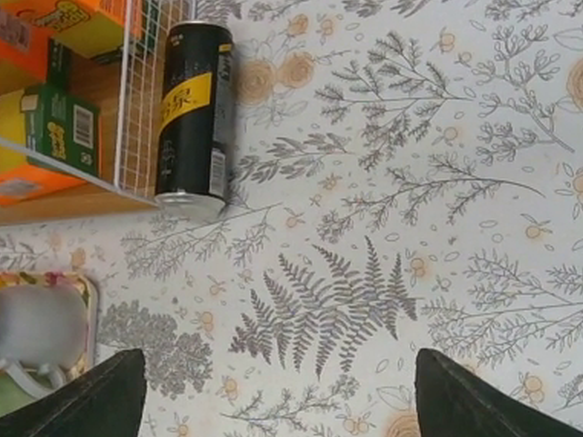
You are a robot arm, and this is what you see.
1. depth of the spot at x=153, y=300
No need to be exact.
52 centimeters
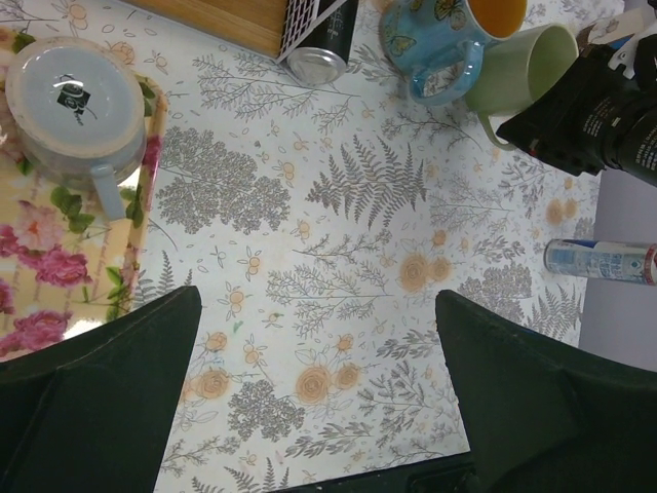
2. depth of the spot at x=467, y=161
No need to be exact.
50 centimeters
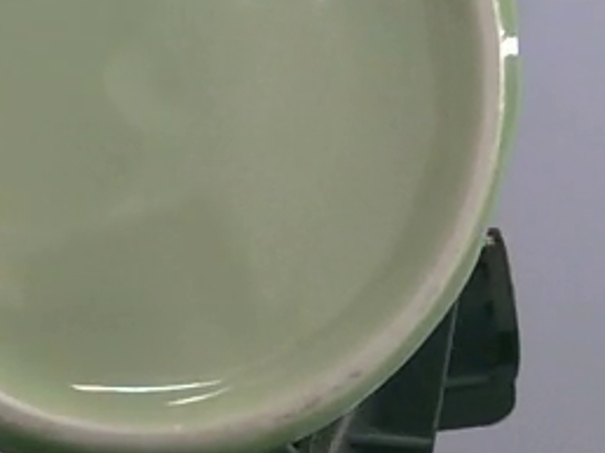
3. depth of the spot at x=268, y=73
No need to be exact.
8 centimeters
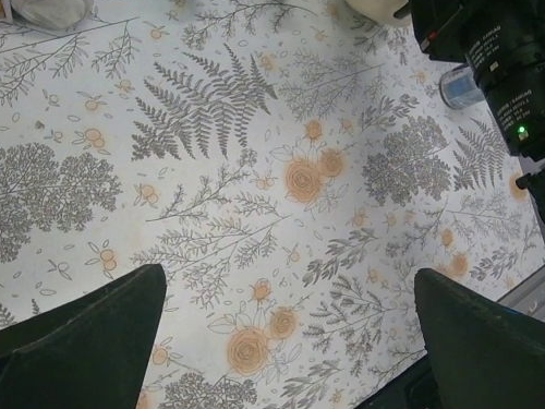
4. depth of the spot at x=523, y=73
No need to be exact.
30 centimeters
